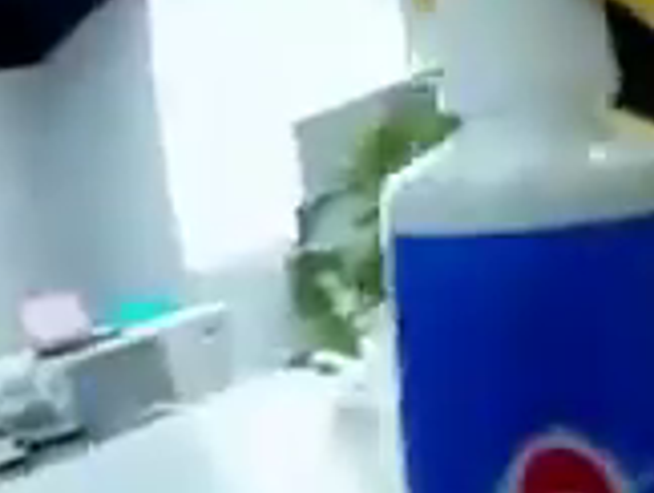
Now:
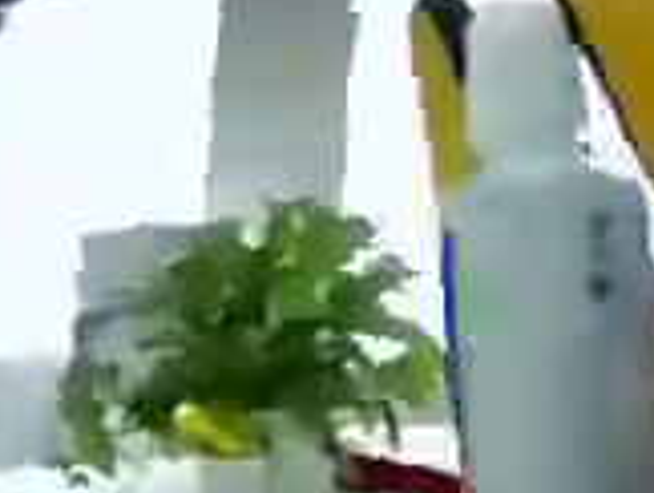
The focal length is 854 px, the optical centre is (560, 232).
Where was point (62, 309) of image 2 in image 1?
[288, 201]
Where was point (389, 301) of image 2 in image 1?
hidden
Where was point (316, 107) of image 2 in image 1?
out of view
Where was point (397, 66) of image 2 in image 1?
out of view
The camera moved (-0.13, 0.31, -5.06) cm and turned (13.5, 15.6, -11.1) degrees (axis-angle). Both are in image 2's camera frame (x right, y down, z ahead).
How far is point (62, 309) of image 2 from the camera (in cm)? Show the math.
Match in image 1: (288, 201)
Lens distortion: too large to triangulate
Depth: about 322.0 cm
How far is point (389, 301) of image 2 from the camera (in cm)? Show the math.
Match in image 1: hidden, so can't triangulate
Depth: about 97.8 cm
